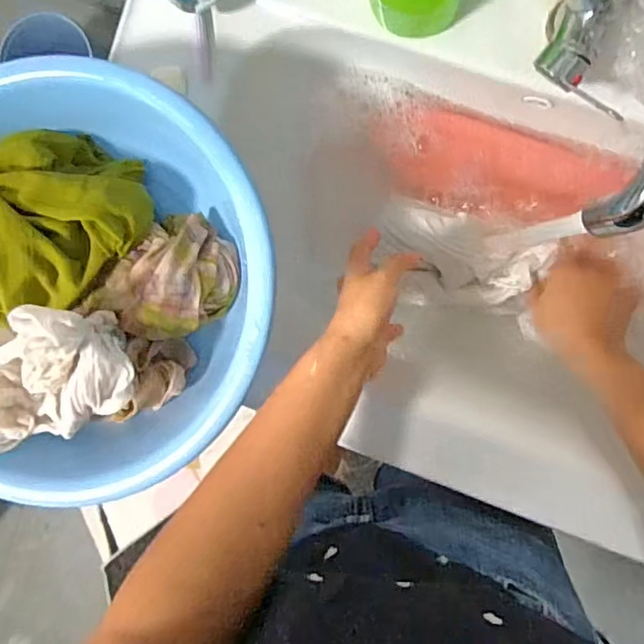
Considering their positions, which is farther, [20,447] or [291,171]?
[291,171]

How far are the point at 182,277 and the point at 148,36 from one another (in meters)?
0.227

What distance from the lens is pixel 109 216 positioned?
443mm

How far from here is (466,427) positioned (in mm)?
522

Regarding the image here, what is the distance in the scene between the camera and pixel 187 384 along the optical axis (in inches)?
20.24

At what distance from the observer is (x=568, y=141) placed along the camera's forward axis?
1.724 ft

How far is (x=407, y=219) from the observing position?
0.538m

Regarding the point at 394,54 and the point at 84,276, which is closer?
the point at 84,276

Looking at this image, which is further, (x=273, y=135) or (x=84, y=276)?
(x=273, y=135)

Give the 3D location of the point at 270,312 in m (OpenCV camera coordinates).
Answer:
(-0.039, -0.010, 0.416)

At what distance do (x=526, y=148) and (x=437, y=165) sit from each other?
9.3cm

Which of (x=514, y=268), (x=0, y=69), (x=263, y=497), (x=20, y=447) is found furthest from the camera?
(x=514, y=268)

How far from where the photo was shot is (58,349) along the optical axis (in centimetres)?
41.6

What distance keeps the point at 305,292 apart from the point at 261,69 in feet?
0.770

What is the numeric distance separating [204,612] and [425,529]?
22.3 cm

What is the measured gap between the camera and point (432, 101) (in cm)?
52.3

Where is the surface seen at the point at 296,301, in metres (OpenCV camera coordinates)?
(-0.028, -0.025, 0.589)

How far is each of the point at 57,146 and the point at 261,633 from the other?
15.46 inches

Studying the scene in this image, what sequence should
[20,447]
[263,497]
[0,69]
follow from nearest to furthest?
[263,497] < [0,69] < [20,447]

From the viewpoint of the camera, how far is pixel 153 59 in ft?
1.560

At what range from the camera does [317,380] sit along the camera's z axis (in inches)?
15.37

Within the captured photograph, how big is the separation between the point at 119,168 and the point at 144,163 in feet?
0.074

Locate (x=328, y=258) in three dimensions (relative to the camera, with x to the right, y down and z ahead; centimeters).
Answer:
(0.7, -7.1, 58.6)
